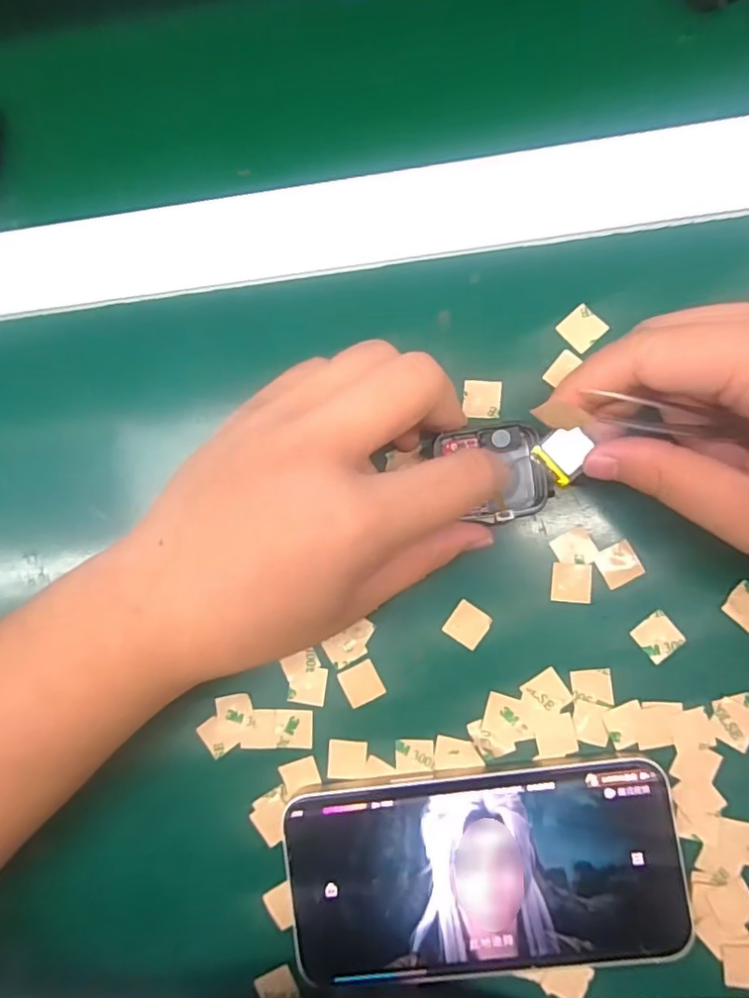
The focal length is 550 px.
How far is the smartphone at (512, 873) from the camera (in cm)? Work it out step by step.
Edges: (290, 899), (683, 857)
Actual span parallel to the image plane ≈ 14.9 cm
Apparent span = √((683 - 290)² + (899 - 857)²) = 395 px
Depth = focal length · actual span / apparent span = 550 · 14.9 / 395 = 20.7 cm
